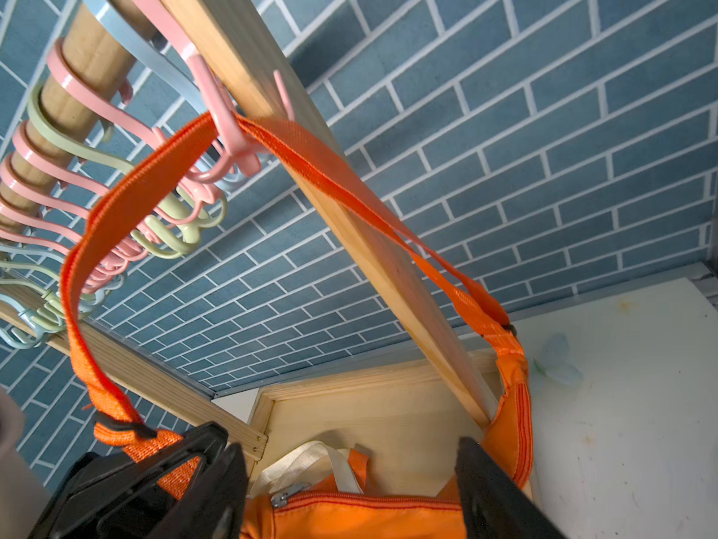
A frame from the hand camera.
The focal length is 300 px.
**Can you tell how far the spot at (467, 369) is from the camera? Measure in m.**
0.319 m

**Could you estimate how much farther the spot at (576, 477) is from the camera than the spot at (508, 501)? Measure in m.**
0.303 m

**Could you tell me how far apart the spot at (340, 104) and the spot at (206, 20) really are? Measure in m.**
0.252 m

